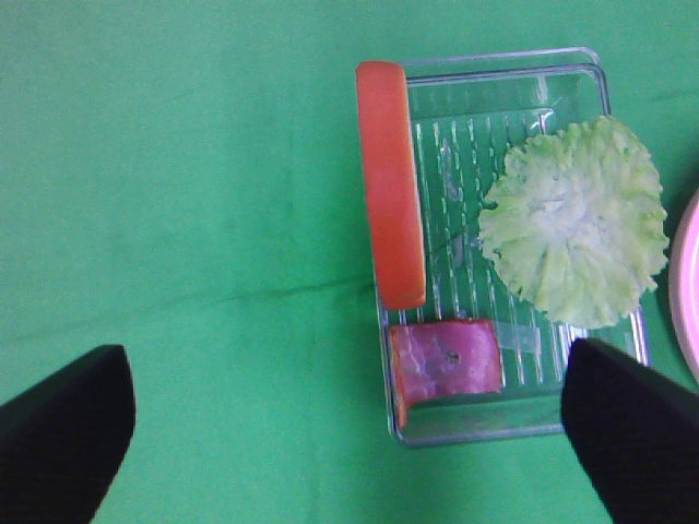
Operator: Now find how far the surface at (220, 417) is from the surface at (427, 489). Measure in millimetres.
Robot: The distance is about 126 mm.
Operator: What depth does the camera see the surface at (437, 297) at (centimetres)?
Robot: That's 32.3 cm.
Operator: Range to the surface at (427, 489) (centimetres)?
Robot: The depth is 31.1 cm.
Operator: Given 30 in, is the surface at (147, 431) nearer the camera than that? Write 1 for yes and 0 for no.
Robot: 1
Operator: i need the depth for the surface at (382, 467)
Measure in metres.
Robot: I'd say 0.312 m.
